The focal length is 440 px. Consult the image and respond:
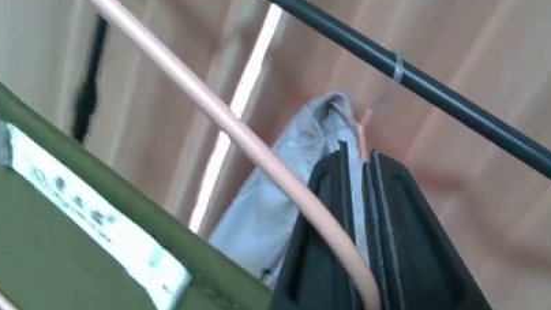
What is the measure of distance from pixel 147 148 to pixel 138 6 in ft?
0.937

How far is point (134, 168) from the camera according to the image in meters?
1.031

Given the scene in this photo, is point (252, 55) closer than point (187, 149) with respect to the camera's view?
Yes

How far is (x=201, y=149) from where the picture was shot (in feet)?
2.900

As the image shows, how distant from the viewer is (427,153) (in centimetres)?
65.0

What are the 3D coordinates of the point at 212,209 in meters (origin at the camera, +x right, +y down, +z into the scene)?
(-0.121, 0.110, 0.898)

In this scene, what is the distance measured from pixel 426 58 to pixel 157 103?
0.549 m

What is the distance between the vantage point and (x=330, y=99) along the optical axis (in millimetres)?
588

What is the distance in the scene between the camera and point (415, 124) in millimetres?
652

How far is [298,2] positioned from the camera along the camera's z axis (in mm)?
510

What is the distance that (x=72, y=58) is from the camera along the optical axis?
100.1 cm

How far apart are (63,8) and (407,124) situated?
799mm

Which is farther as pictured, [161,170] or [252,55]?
[161,170]

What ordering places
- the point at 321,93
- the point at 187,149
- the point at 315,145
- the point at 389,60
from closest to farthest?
the point at 389,60 → the point at 315,145 → the point at 321,93 → the point at 187,149

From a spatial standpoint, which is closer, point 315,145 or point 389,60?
point 389,60

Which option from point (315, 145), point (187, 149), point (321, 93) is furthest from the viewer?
point (187, 149)

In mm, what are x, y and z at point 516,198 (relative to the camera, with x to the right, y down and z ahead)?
(346, 62, 601)

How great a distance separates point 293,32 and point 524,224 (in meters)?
0.454

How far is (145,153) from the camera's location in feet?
3.313

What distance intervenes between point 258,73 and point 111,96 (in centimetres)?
43.5

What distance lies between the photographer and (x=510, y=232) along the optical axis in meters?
0.618

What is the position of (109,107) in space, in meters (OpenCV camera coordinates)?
(-0.365, -0.104, 1.057)

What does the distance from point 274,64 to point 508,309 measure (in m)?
0.537
